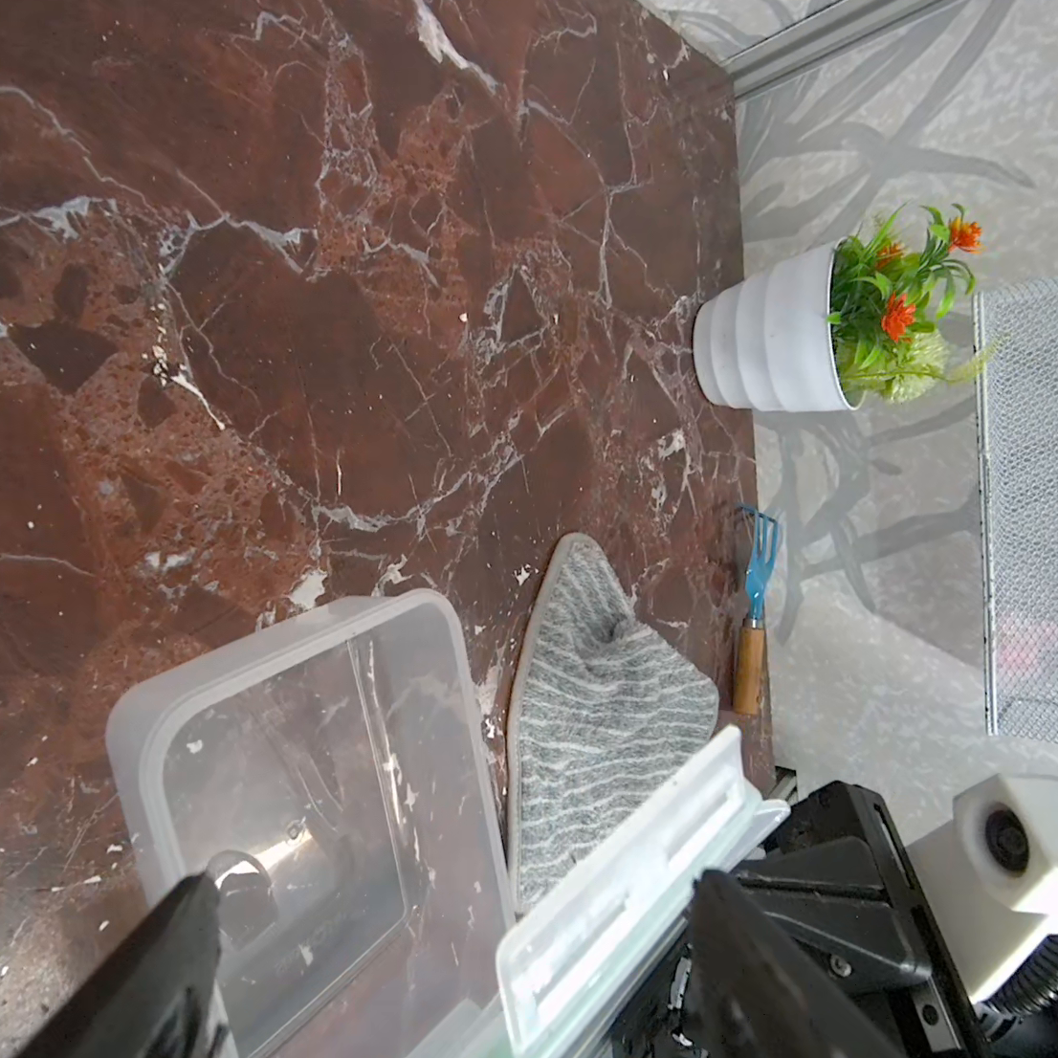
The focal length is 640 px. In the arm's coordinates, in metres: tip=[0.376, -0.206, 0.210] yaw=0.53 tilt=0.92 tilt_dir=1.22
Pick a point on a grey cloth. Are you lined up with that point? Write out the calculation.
Grey cloth: at (611, 714)
Going straight down, the gripper lands at: (69, 718)
Offset right in the image ≈ 0.337 m
Offset up in the image ≈ -0.041 m
Image right, in the arm's axes = (cos(yaw), sin(yaw)) = (cos(0.53), sin(0.53)) = (0.863, 0.506)
Image up, in the arm's axes = (-sin(yaw), cos(yaw)) = (-0.506, 0.863)
Move = offset right · image right + offset up · image up = 0.337 · (0.863, 0.506) + (-0.041) · (-0.506, 0.863) = (0.312, 0.135) m
New position = tip + move = (0.376, -0.206) + (0.312, 0.135) = (0.688, -0.071) m
Distance to move = √(0.312² + 0.135²) = 0.340 m
Lined up (within 0.02 m)? 0.340 ≥ 0.02, so no
